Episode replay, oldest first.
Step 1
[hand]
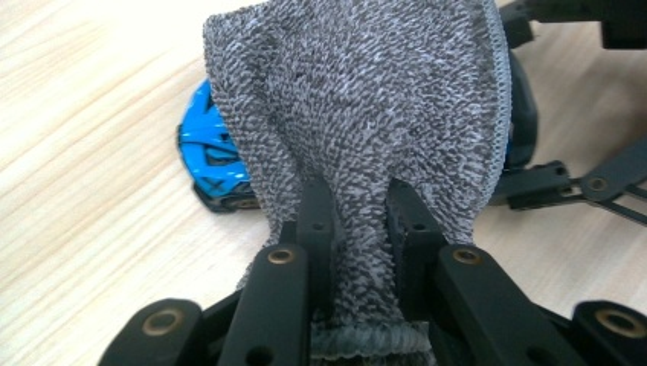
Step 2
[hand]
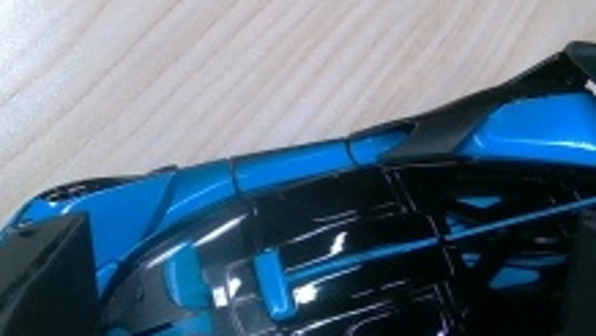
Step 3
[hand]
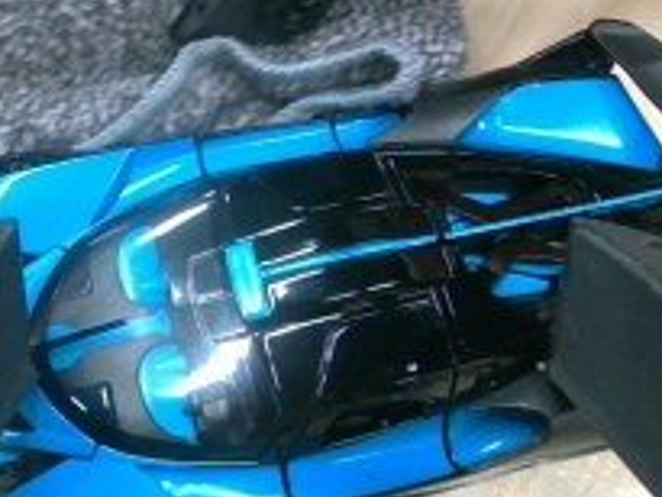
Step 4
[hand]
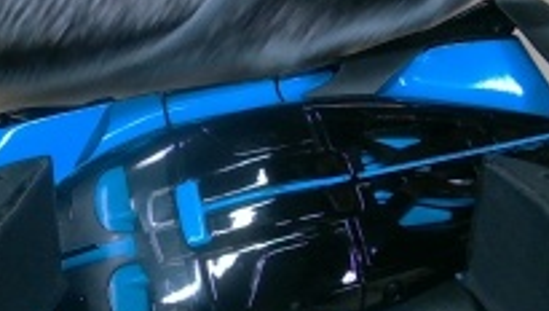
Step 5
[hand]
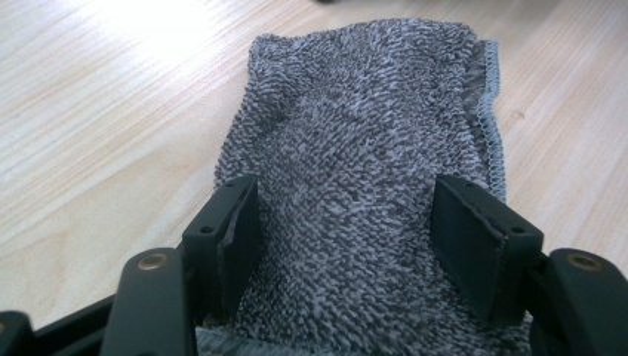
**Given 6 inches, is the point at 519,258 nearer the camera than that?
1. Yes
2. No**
1

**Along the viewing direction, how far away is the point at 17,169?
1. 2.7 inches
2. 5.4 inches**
2

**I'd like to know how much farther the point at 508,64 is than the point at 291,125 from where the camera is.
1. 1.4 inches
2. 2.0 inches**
2

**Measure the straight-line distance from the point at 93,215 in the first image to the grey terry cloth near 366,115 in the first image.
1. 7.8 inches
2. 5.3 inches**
2

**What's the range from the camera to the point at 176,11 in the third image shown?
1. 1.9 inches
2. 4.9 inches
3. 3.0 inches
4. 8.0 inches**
2

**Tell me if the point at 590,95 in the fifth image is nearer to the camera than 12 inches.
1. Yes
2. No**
1

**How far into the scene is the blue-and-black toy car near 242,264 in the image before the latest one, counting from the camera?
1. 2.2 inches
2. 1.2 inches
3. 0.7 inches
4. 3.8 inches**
4

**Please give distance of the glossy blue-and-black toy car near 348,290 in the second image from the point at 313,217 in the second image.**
0.6 inches

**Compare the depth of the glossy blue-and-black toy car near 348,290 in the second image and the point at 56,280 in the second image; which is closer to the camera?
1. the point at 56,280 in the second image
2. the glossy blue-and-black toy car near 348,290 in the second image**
1

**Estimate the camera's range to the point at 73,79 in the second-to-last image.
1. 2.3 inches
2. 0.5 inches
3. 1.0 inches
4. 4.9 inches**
4

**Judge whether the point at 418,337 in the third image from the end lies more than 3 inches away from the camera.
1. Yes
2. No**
1

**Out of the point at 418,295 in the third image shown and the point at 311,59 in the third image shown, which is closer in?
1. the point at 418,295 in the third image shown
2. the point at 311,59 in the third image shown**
1

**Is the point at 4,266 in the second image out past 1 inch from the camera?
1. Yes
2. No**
1

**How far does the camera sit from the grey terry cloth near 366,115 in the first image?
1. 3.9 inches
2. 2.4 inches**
1

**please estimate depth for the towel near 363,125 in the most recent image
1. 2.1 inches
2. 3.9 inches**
2

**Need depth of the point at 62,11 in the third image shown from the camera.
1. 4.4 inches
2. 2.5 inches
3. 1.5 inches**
1

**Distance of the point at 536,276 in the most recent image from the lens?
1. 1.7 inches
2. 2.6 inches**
2

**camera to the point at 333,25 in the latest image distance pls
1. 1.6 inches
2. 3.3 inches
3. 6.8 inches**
3

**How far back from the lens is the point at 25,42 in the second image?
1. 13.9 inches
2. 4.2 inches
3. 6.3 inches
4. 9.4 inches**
3

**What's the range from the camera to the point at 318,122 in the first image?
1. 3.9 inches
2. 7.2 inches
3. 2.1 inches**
1

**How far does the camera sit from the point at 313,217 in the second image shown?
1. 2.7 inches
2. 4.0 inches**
2

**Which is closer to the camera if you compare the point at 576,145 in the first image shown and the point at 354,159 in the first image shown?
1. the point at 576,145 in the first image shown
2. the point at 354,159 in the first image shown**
2

